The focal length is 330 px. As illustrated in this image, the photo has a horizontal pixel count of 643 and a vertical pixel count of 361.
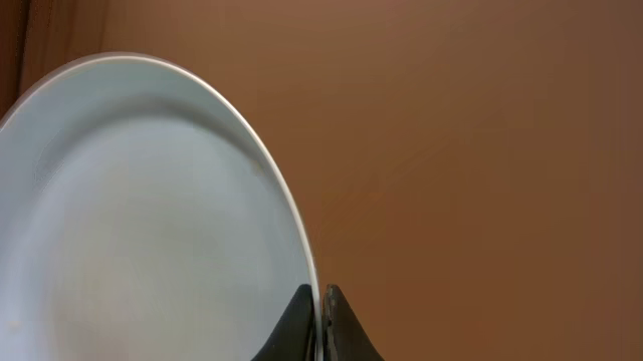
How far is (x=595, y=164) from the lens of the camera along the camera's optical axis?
32.7cm

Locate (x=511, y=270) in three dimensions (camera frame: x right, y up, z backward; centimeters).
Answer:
(22.2, -10.5, -37.2)

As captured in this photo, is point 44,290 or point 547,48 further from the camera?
point 547,48

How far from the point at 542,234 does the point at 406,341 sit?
0.217 m

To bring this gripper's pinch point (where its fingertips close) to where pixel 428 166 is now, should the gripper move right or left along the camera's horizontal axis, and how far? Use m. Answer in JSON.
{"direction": "right", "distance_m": 0.132}

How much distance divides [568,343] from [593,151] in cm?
21.3

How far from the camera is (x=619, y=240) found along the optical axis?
12.93 inches

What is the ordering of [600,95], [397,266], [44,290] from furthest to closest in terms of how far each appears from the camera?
[397,266] → [600,95] → [44,290]

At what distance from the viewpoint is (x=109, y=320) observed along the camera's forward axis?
13.6 cm

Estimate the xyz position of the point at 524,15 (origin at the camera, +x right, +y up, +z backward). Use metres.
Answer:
(0.213, 0.169, -0.332)

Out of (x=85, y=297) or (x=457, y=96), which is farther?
(x=457, y=96)

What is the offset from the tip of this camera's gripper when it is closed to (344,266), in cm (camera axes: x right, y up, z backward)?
(3.6, -8.6, -35.9)

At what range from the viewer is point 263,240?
0.403ft

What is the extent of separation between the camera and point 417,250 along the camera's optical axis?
0.412m

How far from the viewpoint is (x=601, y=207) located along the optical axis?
330 mm

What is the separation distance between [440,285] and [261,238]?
350mm

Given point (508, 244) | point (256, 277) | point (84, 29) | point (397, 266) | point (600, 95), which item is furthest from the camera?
point (84, 29)

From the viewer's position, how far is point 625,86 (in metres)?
0.310

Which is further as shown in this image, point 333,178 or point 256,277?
point 333,178

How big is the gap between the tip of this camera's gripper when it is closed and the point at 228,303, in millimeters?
44

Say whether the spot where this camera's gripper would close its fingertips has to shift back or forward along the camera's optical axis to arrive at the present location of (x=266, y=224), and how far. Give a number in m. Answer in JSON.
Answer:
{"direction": "forward", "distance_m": 0.029}

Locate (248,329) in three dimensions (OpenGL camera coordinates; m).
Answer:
(-0.025, -0.054, -0.117)

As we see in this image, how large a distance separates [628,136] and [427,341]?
1.041ft

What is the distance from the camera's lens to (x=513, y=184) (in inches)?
14.13

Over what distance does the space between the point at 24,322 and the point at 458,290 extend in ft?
1.319

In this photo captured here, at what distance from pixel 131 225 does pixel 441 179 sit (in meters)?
0.338

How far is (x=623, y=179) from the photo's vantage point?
1.051 feet
